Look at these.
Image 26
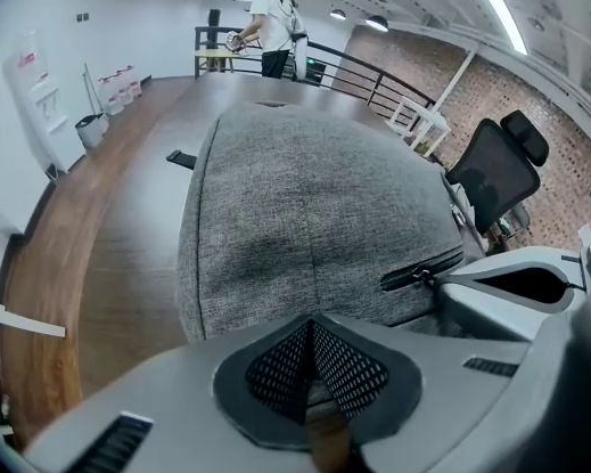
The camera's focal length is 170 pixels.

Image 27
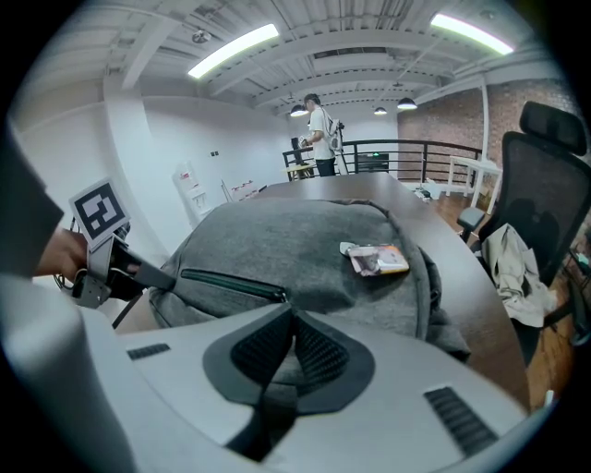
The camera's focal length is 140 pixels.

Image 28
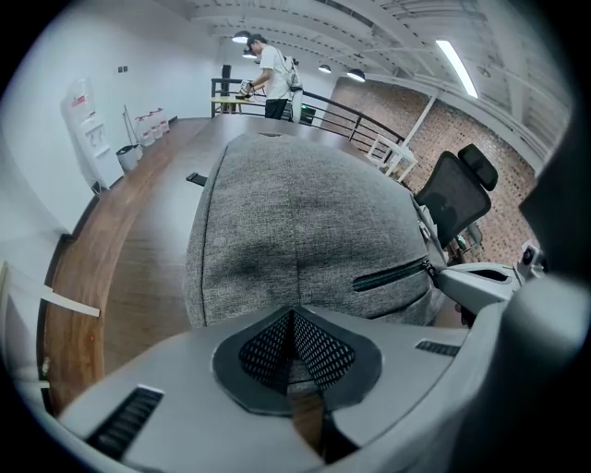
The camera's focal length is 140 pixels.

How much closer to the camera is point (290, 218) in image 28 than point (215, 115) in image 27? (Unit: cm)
219.5 cm

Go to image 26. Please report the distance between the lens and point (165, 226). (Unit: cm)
around 18.8 cm

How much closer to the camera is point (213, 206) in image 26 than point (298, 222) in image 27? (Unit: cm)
7.4 cm

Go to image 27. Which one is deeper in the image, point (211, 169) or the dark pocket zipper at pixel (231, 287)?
point (211, 169)

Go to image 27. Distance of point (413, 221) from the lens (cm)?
around 28.9 cm

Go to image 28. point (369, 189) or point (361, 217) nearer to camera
point (361, 217)

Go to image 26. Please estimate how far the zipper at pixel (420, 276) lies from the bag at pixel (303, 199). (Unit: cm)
around 9.9 cm

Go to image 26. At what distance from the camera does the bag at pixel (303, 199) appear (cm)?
around 10.5 cm

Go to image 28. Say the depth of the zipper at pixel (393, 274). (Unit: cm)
around 9.9 cm

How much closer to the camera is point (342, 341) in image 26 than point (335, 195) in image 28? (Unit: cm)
4.4 cm

